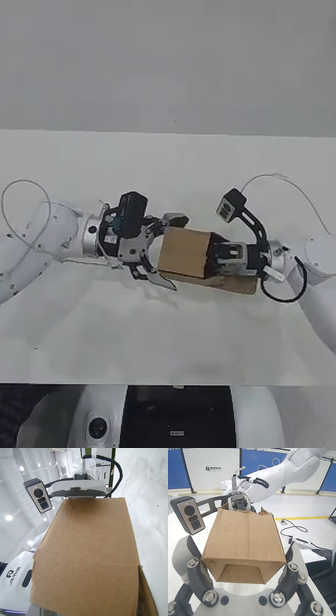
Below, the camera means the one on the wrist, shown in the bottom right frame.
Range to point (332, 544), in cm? approx. 138.4 centimeters
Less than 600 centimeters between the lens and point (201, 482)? yes
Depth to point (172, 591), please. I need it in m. approx. 0.200 meters
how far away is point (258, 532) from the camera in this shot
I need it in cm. approx. 10.6 centimeters
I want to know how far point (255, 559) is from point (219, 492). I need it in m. approx. 3.108 meters
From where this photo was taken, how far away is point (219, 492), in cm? approx. 274.7 centimeters
